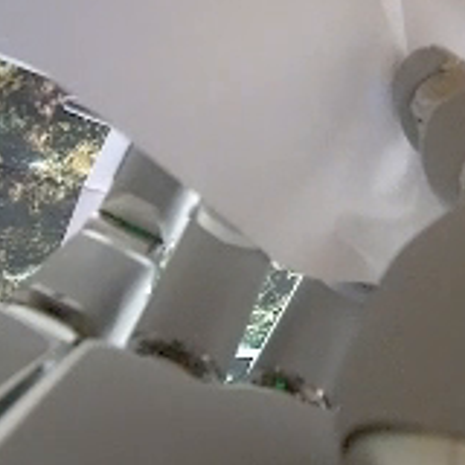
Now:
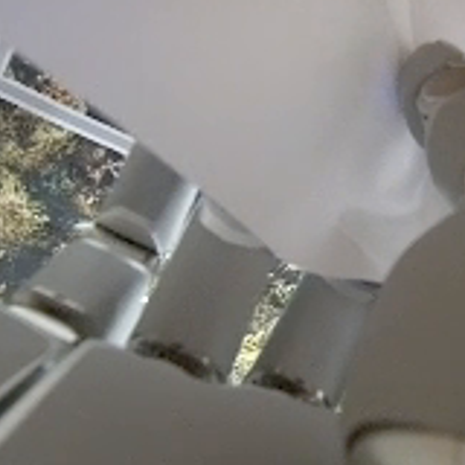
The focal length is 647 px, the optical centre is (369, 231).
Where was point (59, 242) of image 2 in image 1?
[15, 183]
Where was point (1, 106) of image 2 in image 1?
out of view
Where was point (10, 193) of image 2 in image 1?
out of view
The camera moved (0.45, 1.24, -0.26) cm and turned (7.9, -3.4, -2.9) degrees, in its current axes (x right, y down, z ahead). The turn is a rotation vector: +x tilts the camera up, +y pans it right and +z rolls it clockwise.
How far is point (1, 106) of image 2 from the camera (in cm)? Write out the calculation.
In image 1: out of view, so can't triangulate
Depth ~ 40.3 cm
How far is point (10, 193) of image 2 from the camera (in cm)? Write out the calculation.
In image 1: out of view, so can't triangulate
Depth ~ 42.5 cm
